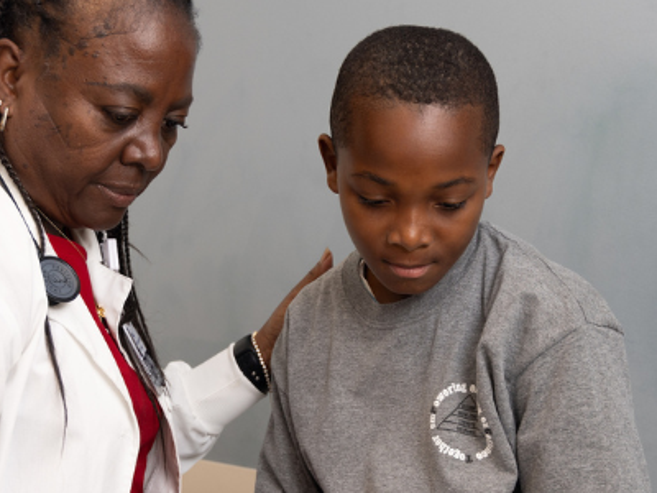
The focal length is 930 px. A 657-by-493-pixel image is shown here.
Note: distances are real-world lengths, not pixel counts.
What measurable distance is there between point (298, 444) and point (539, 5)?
965mm

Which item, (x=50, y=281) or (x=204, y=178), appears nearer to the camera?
(x=50, y=281)

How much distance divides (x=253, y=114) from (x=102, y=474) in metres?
1.15

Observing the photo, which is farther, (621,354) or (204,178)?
(204,178)

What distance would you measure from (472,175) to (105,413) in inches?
20.2

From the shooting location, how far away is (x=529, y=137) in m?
1.77

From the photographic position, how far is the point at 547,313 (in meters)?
1.02

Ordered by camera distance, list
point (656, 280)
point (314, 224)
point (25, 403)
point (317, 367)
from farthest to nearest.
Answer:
1. point (314, 224)
2. point (656, 280)
3. point (317, 367)
4. point (25, 403)

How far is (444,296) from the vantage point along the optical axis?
114cm

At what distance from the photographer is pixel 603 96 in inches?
66.7

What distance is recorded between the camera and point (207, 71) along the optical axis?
7.05 feet

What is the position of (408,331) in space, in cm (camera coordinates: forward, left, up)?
(115, -10, -10)

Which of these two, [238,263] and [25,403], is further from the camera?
[238,263]

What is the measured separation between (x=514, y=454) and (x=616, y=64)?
2.99 ft

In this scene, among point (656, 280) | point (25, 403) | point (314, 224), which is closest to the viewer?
point (25, 403)

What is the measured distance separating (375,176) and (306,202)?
997mm

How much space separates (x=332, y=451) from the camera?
3.81 feet

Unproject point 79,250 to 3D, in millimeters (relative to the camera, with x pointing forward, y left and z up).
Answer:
(1247, 335, -5)

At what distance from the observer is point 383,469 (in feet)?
3.59

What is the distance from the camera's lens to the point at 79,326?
3.62ft

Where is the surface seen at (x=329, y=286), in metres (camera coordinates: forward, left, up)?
(1.31, 0.00, -0.06)

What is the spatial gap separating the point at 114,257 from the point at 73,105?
36 cm

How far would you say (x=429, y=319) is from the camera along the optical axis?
1.14 metres
